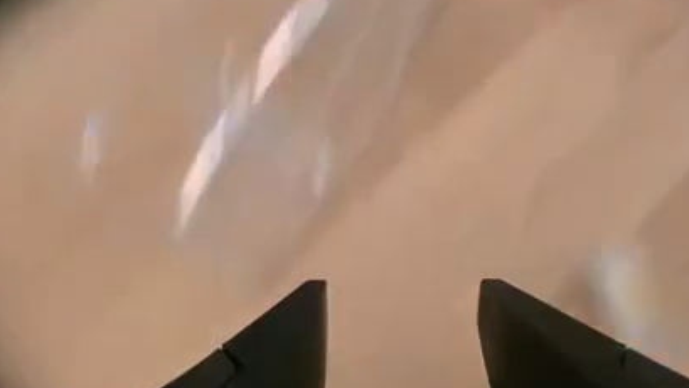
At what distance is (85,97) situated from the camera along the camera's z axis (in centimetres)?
25.9

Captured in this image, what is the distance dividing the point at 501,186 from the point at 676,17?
4.55 inches

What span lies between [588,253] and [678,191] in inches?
1.87

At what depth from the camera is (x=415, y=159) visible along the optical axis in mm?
239

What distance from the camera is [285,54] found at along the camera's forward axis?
0.833 feet

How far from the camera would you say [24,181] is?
25.0cm

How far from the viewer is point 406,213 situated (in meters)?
0.233

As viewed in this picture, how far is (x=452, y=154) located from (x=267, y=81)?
0.295 ft

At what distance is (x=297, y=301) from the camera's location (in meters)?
0.094

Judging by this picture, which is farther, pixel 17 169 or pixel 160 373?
pixel 17 169

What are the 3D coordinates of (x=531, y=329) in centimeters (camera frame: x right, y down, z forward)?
(2.8, 2.0, 8.1)

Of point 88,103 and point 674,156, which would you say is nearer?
point 674,156

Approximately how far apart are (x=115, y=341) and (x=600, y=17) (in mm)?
258

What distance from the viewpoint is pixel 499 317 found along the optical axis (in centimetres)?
9.3

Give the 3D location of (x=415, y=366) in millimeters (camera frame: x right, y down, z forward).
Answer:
(28, 69, 217)

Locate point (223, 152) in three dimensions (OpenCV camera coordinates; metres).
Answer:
(-0.054, -0.018, 0.244)

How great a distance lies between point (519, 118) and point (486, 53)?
0.115 ft

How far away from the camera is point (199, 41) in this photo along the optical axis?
0.261 m

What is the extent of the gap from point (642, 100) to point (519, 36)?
2.40 inches

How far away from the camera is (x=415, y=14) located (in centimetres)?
25.7

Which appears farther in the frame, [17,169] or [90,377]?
[17,169]
